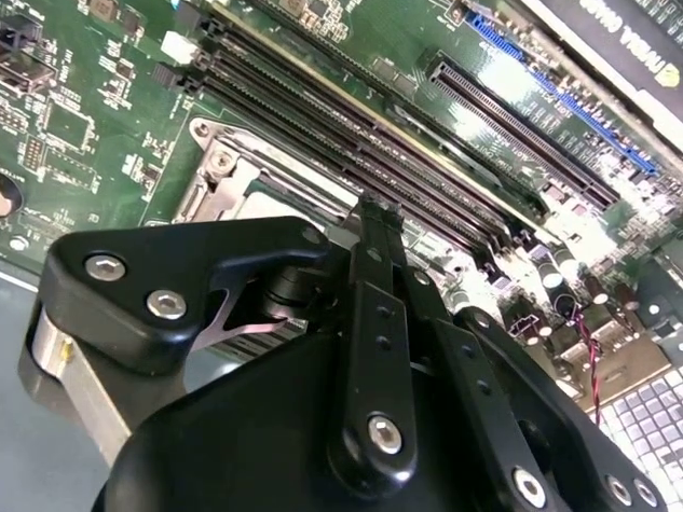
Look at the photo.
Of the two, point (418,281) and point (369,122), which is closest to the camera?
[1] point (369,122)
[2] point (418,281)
[2] point (418,281)
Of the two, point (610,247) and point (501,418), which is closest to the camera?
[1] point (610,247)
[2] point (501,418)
[2] point (501,418)
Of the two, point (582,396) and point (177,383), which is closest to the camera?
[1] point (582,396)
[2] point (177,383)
[2] point (177,383)
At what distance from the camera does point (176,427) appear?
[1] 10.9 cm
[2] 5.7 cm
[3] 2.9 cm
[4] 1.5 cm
[2] 5.7 cm
